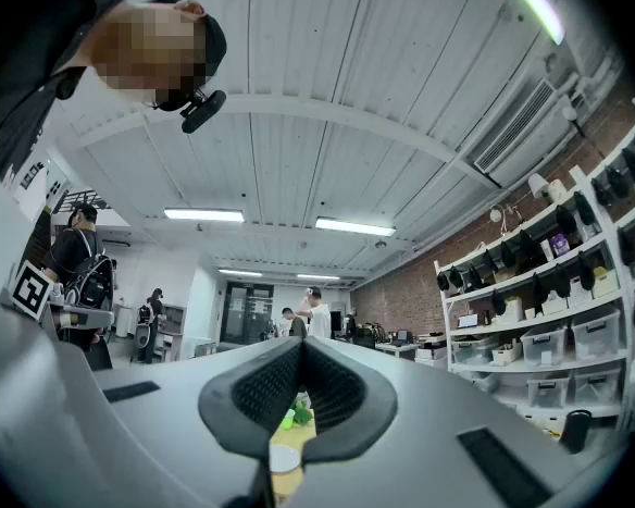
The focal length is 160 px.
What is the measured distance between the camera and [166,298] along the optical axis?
291.6 centimetres

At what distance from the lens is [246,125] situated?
1.305m

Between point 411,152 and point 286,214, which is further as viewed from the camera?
point 286,214

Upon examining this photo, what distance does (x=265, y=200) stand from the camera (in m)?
2.358

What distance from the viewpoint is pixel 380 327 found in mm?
3572

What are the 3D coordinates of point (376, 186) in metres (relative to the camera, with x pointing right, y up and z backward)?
(0.816, 0.917, -2.104)

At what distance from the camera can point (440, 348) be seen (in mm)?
2080

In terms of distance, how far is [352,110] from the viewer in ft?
3.838

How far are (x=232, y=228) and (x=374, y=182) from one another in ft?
8.185

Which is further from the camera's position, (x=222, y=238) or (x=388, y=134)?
(x=222, y=238)

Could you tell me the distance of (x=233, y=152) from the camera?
156.8cm

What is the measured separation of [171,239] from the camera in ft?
10.770

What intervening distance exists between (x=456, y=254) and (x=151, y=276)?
6.587 metres

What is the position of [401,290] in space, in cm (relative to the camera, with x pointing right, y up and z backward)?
(204.3, -88.5, -372.0)

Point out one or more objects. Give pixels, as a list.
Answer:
- plate [284, 457]

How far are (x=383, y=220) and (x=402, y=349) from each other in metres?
2.385

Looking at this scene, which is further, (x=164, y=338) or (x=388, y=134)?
(x=164, y=338)

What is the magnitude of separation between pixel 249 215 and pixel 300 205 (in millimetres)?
946
